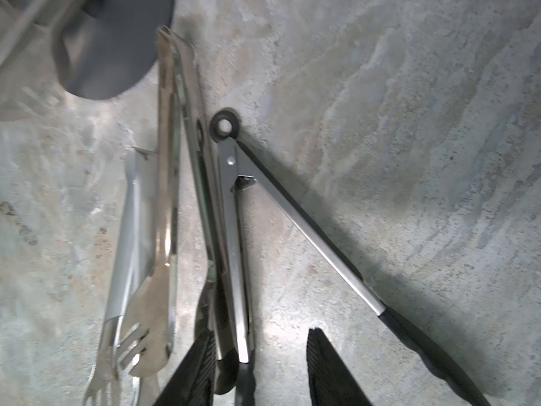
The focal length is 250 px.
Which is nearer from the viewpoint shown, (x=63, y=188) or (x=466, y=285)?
(x=466, y=285)

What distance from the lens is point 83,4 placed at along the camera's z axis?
0.186 metres

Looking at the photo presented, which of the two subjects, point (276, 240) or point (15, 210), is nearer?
point (276, 240)

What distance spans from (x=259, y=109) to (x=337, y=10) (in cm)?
7.9

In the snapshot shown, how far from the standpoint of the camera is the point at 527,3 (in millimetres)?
152

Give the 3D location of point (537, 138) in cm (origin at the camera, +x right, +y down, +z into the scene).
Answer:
(15.8, -3.6, 15.6)

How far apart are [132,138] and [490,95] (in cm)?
25.4

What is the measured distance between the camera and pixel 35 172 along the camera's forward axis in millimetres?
218

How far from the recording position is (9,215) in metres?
0.226

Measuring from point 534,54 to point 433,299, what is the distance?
0.150m

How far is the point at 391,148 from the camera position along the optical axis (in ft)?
0.552

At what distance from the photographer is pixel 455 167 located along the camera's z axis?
0.163 m

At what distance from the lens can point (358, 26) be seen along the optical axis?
16.7cm

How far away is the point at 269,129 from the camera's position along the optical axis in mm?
180

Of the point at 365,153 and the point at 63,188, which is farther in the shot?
the point at 63,188

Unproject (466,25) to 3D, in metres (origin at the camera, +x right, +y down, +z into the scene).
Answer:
(0.119, -0.102, 0.158)

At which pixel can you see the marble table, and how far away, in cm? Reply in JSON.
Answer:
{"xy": [430, 137], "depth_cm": 16.5}

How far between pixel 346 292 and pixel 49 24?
0.915 ft
